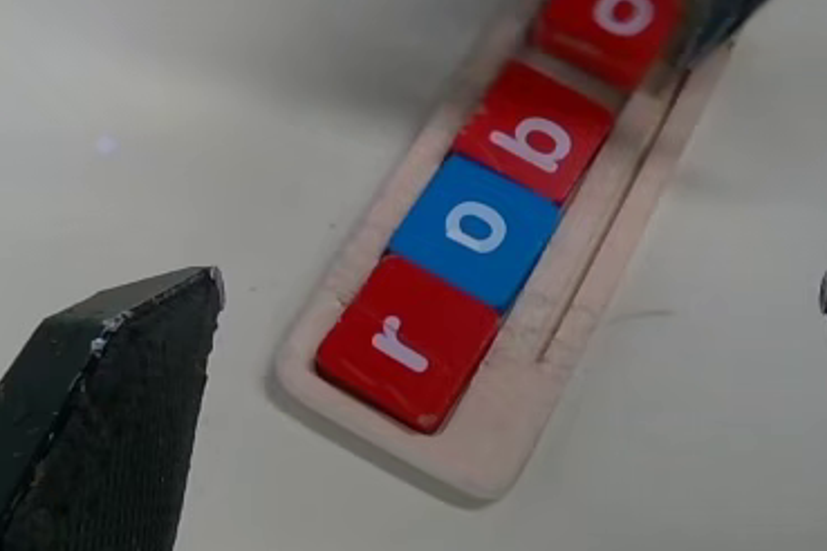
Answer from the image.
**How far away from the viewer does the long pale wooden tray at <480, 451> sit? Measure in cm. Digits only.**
18.6

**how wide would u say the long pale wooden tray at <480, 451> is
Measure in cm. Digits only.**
6.0

